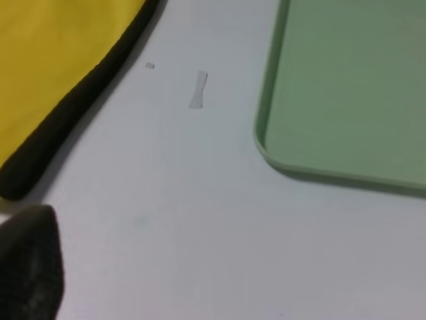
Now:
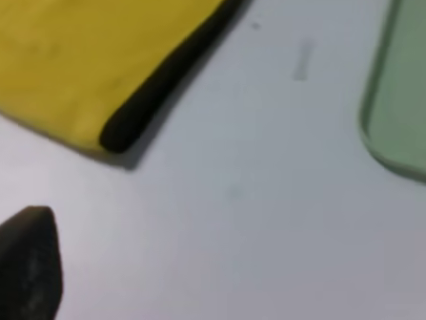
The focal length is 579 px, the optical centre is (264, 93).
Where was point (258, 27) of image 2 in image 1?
[153, 66]
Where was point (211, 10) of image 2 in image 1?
[104, 53]
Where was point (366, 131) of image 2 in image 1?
[263, 143]
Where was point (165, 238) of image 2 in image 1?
[70, 276]
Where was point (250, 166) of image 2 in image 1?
[154, 194]
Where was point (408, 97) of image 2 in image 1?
[300, 113]
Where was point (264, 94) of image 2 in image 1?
[163, 126]
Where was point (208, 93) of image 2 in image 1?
[107, 131]
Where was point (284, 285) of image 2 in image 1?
[195, 302]
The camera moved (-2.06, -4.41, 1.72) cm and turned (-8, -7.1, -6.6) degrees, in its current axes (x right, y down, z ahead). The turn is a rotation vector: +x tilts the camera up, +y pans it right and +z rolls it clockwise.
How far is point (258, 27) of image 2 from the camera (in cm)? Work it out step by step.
Match in image 1: (153, 66)
Lens distortion: small
Without the rotation = (153, 66) rotated by (8, 7.1, 6.6) degrees = (233, -24)
Disparity in y = -24 - 27 = -51 px
Pixels from centre = -24 - 93 = -117 px
Depth = (focal length × move down - pixels from centre × move ahead) / disparity = (579 × (-4.41) - (-117) × 1.72) / (-51) = (-2553.39 - (-201.24)) / (-51) = -2352.15 / (-51) = 46.1 cm
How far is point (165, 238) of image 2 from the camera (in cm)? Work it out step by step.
Match in image 1: (70, 276)
Lens distortion: small
Without the rotation = (70, 276) rotated by (8, 7.1, 6.6) degrees = (138, 168)
Disparity in y = 168 - 238 = -70 px
Pixels from centre = 168 - 93 = 75 px
Depth = (focal length × move down - pixels from centre × move ahead) / disparity = (579 × (-4.41) - 75 × 1.72) / (-70) = (-2553.39 - 129) / (-70) = -2682.39 / (-70) = 38.3 cm
